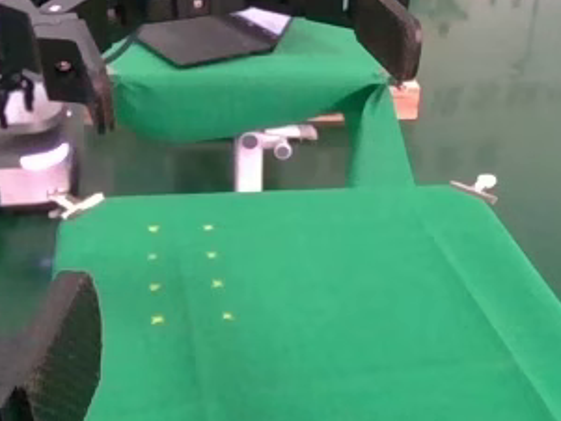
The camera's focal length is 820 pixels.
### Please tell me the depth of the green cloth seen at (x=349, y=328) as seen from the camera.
roughly 851 mm

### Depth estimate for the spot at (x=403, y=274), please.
roughly 926 mm

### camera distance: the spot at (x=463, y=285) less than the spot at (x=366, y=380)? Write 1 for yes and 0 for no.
0

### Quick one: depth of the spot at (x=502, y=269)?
roughly 932 mm

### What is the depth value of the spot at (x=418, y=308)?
roughly 877 mm

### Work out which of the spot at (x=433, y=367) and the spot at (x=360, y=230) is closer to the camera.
the spot at (x=433, y=367)

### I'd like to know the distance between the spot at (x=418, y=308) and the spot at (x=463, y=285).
roughly 66 mm

